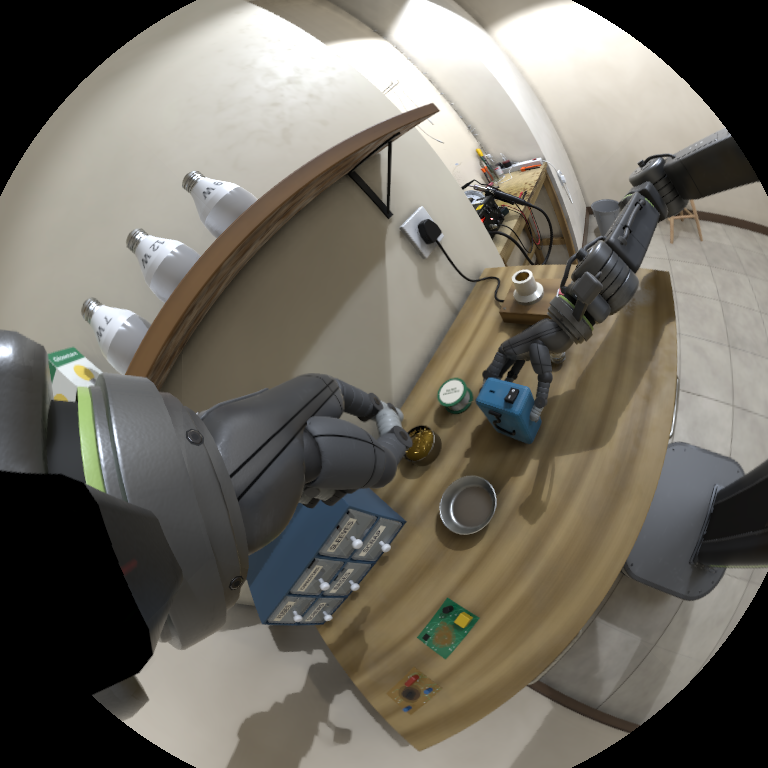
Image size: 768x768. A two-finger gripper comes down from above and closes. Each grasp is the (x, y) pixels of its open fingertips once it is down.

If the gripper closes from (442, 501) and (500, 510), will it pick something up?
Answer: Yes

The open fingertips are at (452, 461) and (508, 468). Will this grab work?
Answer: No

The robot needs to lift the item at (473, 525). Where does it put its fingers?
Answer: [[453, 534], [500, 487]]

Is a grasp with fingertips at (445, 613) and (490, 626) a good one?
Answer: No

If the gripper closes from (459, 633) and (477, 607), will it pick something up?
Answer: Yes

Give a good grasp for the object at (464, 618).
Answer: [[455, 637], [475, 600]]

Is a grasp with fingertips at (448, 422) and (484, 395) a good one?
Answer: No

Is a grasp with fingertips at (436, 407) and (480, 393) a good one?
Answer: Yes

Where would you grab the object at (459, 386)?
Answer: [[441, 413], [473, 384]]

